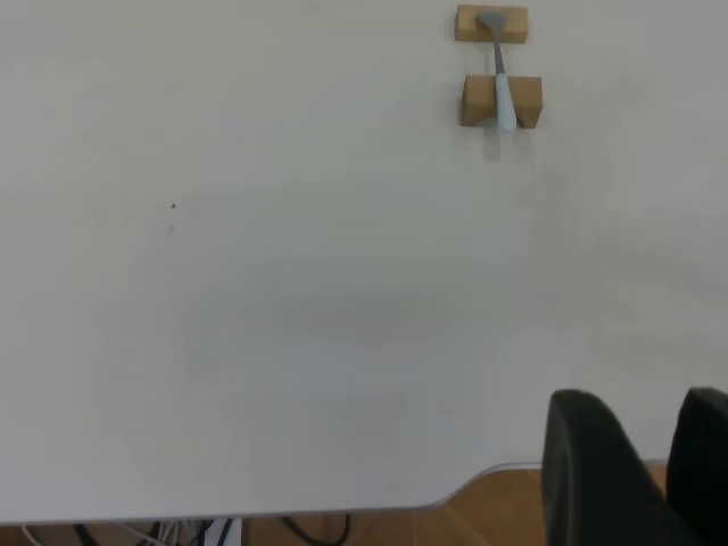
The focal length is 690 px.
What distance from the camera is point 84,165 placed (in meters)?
0.569

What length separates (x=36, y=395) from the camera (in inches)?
19.13

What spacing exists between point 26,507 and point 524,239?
0.394 metres

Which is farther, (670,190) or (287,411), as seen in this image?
(670,190)

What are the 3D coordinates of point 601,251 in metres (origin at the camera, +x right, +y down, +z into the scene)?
(0.175, -0.023, 0.533)

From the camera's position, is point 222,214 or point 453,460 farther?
point 222,214

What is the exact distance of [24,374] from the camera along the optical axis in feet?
1.616

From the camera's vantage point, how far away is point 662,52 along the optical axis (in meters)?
0.619

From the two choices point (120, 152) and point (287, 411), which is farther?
point (120, 152)

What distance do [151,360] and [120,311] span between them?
4.7 centimetres

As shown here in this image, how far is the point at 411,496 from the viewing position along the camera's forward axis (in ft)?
1.496

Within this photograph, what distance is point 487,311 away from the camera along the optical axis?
51.2cm

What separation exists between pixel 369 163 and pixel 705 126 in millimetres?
281

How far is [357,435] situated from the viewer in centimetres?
47.3

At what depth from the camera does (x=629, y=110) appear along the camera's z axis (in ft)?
1.942

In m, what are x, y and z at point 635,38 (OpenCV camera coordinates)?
(0.235, -0.217, 0.628)

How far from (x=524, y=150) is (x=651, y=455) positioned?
255 mm

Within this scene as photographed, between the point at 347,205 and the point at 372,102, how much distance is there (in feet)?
0.344

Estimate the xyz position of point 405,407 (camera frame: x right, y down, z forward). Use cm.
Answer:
(2.3, 8.7, 48.1)

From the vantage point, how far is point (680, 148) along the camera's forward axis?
1.885 ft

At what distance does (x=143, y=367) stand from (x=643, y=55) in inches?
19.40
